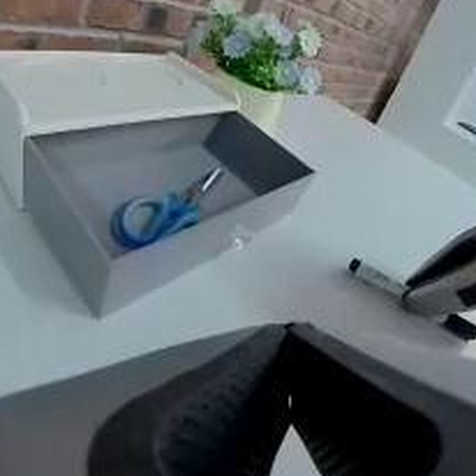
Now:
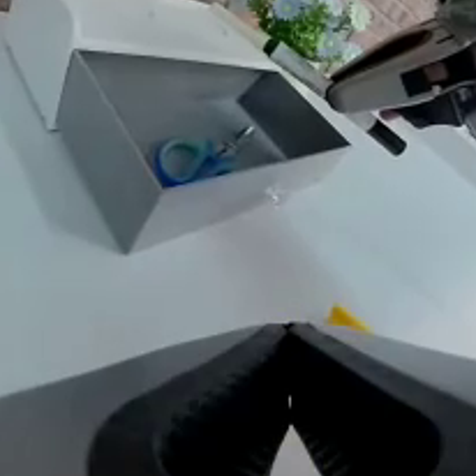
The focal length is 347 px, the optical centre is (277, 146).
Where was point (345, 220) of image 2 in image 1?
[320, 246]
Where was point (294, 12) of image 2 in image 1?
[246, 49]
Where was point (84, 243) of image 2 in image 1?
[58, 312]
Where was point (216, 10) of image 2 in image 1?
[171, 60]
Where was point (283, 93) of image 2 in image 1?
[244, 131]
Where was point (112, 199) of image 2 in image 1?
[80, 269]
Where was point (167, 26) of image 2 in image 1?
[118, 90]
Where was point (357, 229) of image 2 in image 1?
[333, 253]
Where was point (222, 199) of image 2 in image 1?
[181, 254]
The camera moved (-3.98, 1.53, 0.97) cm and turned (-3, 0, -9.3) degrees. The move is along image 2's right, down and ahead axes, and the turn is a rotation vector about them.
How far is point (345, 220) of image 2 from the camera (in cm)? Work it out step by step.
Match in image 1: (320, 246)
Lens distortion: small
With the camera's turn undone = (320, 246) rotated by (3, 0, 9.3) degrees = (304, 232)
Parallax in x = 304 - 345 = -41 px
Pixels from centre = 304 - 277 = 27 px
Depth = (focal length × move right - pixels from centre × move ahead) / parallax = (347 × (-3.98) - 27 × 0.97) / (-41) = (-1381.06 - 26.19) / (-41) = -1407.25 / (-41) = 34.3 cm
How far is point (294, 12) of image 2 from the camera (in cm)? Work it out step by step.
Match in image 1: (246, 49)
Lens distortion: too large to triangulate
Depth by eye ≈ 42.3 cm
